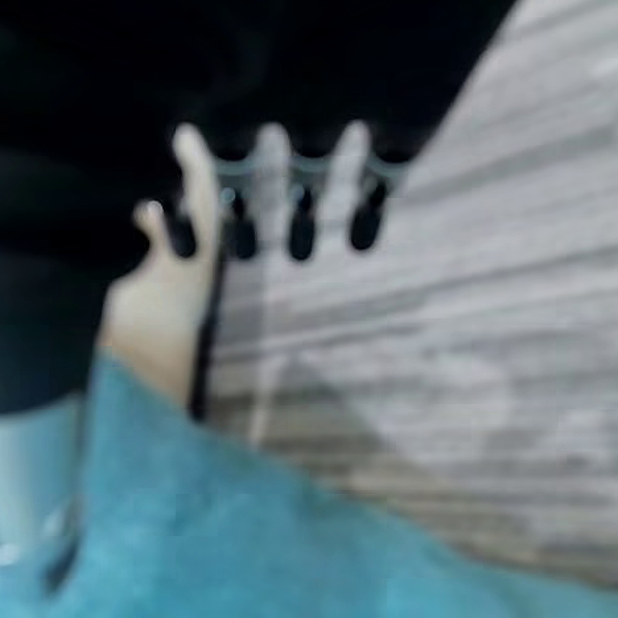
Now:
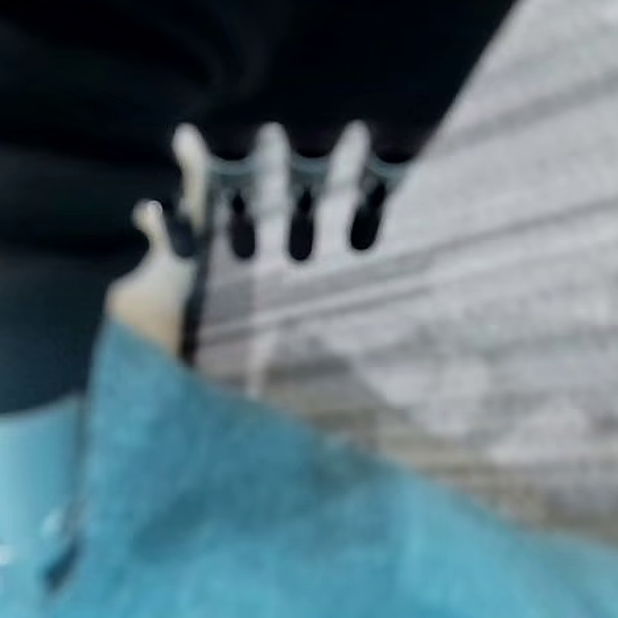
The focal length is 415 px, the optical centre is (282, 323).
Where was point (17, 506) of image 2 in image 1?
moved
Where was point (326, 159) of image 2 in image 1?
on the gripper
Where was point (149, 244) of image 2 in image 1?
on the gripper
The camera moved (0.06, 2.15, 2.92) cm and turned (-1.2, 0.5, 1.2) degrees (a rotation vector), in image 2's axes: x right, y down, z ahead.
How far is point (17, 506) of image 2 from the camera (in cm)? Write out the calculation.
Same point in image 1: it moved, so can't triangulate
Depth by eye ~ 8.2 cm
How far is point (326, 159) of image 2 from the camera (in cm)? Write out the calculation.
Same point in image 1: it moves with the camera, so can't triangulate
Depth by eye ~ 10.5 cm
